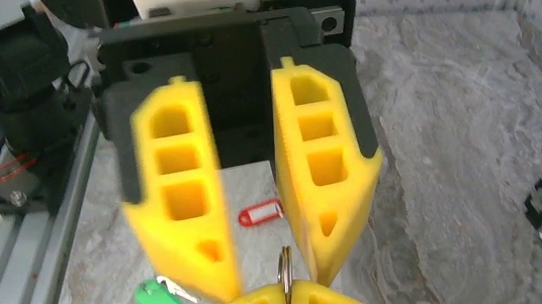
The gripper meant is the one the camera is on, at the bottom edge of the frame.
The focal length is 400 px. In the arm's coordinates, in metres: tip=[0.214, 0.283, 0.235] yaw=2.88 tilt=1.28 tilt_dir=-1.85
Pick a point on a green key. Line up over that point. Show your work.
Green key: at (154, 297)
Going straight down, the gripper lands: below the picture
Offset right in the picture ~ -0.094 m
Offset up in the picture ~ 0.111 m
Picture right, in the arm's axes = (cos(yaw), sin(yaw)) = (cos(2.88), sin(2.88)) = (-0.966, 0.259)
Picture up, in the arm's axes = (-sin(yaw), cos(yaw)) = (-0.259, -0.966)
Move = offset right * picture right + offset up * picture up = -0.094 * (-0.966, 0.259) + 0.111 * (-0.259, -0.966) = (0.062, -0.132) m
New position = tip + move = (0.214, 0.283) + (0.062, -0.132) = (0.276, 0.151) m
Distance to move = sqrt(0.062**2 + (-0.132)**2) = 0.146 m
Lined up already (within 0.02 m)? 0.146 >= 0.02, so no
